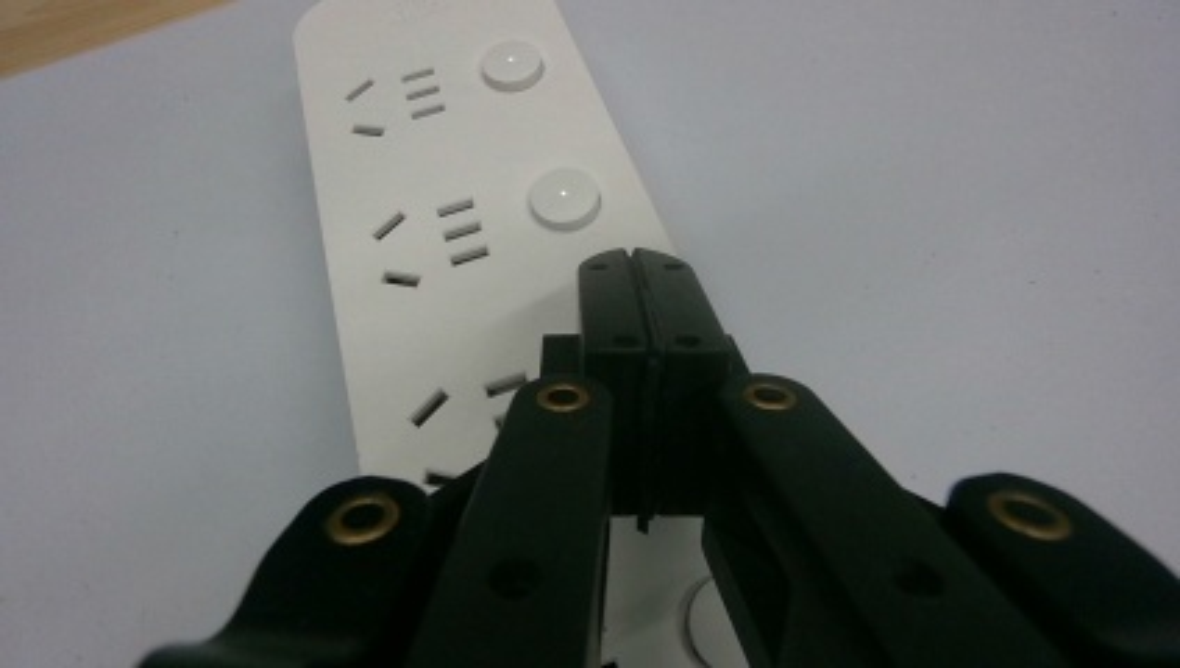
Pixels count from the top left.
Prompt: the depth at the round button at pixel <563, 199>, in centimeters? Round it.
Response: 12 cm

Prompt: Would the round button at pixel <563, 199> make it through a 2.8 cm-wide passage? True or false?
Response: True

